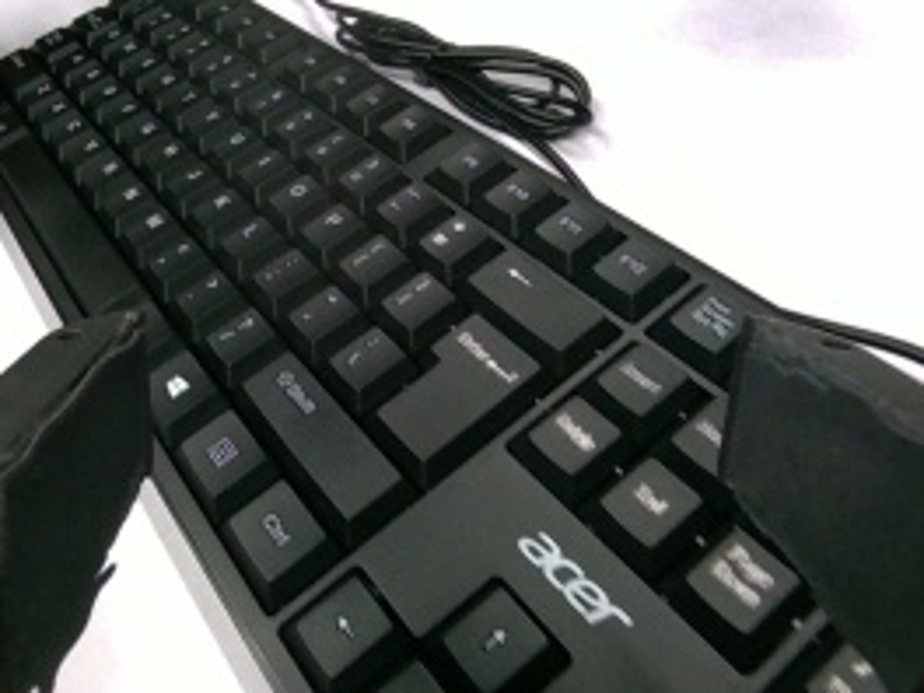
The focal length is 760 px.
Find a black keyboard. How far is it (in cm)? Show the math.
Position in the image: (439, 344)
Opposite edges: (186, 528), (675, 250)
Apparent span = √((675 - 186)² + (528 - 250)²) = 562 px
True span ≈ 12.5 cm
Depth = focal length × true span / apparent span = 760 × 12.5 / 562 = 16.9 cm
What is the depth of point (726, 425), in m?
0.094
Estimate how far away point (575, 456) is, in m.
0.146
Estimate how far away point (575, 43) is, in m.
0.280
